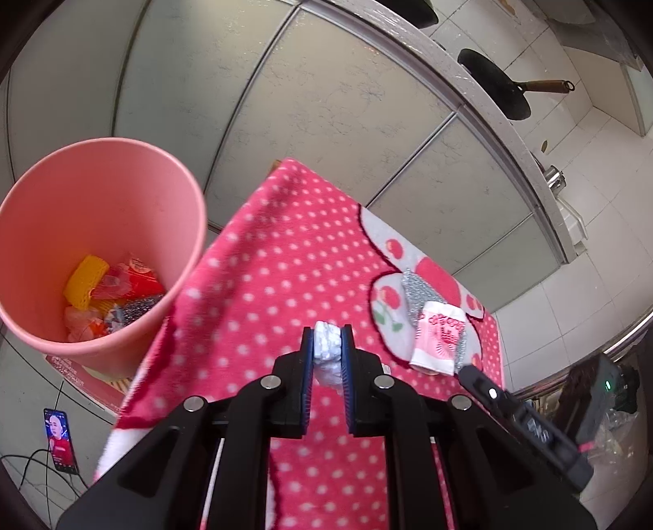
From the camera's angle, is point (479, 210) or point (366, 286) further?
point (479, 210)

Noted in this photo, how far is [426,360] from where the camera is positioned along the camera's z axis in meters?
0.231

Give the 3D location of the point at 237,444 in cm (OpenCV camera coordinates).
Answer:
(-2.2, 4.3, 4.7)

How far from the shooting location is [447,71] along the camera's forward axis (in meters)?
0.336

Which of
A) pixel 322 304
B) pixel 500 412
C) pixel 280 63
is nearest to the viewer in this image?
pixel 500 412

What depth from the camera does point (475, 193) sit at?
53.9cm

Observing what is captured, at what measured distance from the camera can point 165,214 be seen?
0.783ft

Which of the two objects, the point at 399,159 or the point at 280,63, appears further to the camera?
the point at 399,159

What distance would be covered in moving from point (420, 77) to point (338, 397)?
0.539 meters

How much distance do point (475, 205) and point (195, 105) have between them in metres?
0.728

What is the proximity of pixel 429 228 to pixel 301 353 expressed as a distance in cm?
62.9

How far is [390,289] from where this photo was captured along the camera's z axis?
11.04 inches

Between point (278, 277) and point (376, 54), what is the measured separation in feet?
1.495

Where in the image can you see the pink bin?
(47, 228)

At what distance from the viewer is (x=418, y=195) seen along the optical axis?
573 mm

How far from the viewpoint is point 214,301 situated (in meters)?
0.153

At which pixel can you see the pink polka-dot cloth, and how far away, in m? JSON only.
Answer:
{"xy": [285, 261], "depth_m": 0.217}

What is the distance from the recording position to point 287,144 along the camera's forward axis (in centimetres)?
51.0

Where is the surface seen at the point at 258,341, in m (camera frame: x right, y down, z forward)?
(-0.047, 0.052, 0.164)
